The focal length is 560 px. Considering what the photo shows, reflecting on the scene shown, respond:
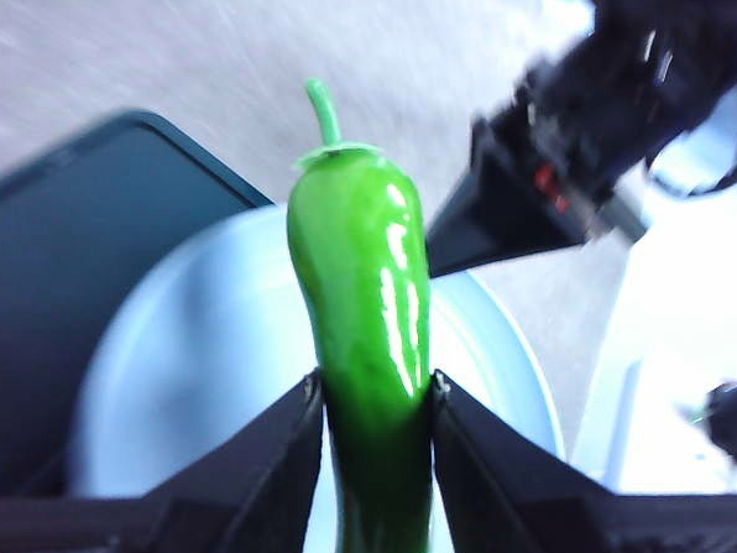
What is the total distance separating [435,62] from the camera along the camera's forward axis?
0.584m

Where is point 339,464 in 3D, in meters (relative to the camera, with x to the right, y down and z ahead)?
(-0.004, 0.029, 0.087)

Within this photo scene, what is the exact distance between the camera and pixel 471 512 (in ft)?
0.180

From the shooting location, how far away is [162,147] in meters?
0.404

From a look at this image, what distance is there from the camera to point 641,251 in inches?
21.23

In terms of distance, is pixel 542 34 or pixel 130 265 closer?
pixel 130 265

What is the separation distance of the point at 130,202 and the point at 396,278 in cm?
30.9

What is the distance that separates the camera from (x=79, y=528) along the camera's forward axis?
5.4cm

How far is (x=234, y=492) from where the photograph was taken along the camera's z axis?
0.071m

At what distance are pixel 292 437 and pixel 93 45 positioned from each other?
450 mm

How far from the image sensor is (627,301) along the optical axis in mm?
497

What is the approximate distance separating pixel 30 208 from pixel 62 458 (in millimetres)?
157

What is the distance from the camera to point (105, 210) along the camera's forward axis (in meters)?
0.363

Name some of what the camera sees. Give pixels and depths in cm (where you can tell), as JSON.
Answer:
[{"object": "pepper", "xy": [364, 301], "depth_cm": 11.1}, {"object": "plate", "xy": [182, 385]}]

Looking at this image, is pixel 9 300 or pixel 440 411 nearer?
pixel 440 411

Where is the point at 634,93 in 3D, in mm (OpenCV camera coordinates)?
(104, -71, 218)

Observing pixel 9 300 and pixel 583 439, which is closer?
pixel 9 300

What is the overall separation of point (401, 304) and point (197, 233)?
29.2 centimetres
